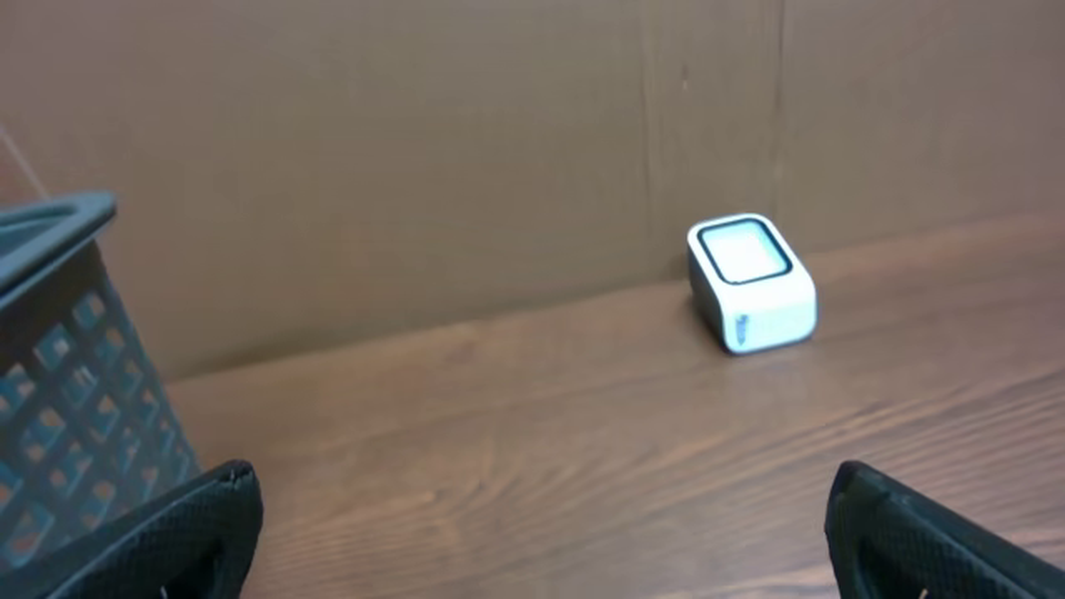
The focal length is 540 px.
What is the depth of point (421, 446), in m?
0.49
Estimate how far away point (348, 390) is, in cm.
58.1
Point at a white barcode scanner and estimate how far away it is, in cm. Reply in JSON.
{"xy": [752, 283], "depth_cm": 50.1}
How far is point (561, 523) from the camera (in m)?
0.39
